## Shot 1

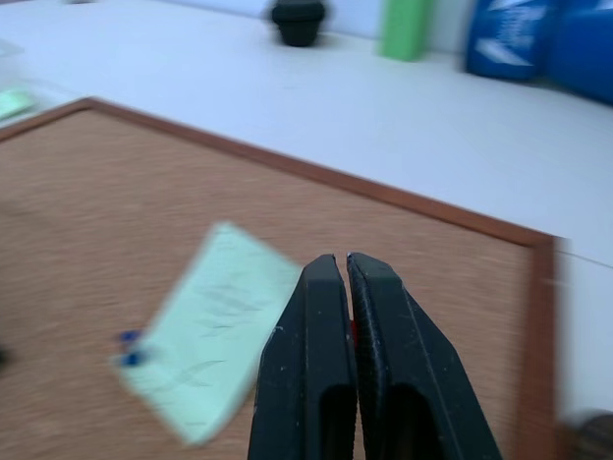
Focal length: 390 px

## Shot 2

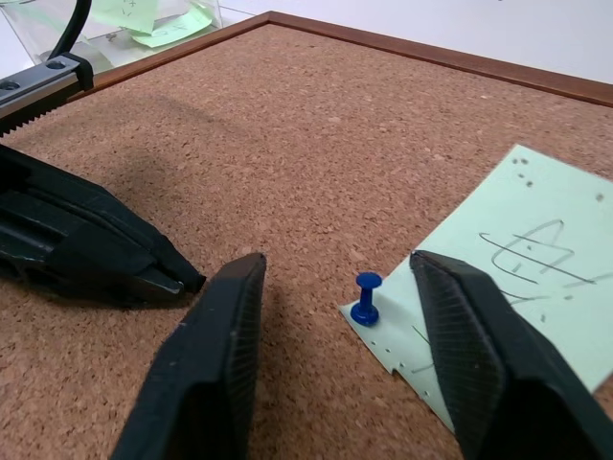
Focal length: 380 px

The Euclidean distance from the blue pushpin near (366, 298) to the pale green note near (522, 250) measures 5.4 centimeters.
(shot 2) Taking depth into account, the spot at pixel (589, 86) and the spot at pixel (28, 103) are 23.2 centimeters apart.
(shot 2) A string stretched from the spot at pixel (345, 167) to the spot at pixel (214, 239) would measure 5.9 centimeters.
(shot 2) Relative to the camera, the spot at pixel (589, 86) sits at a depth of 17.4 centimeters.
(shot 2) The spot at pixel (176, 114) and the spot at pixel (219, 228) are 9.5 centimeters apart.
